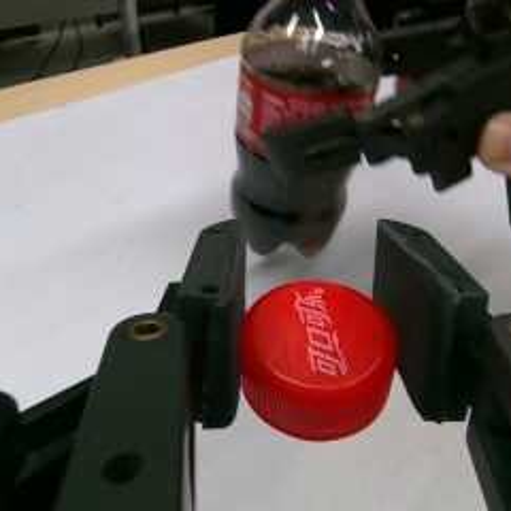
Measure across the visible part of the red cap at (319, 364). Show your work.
Physical span ≈ 3.4 cm
Endpoints: (319, 282), (319, 439)
Apparent span = 439 − 282 = 157 px
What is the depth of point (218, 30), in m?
1.394
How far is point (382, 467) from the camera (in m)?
0.211
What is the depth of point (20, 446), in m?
0.061
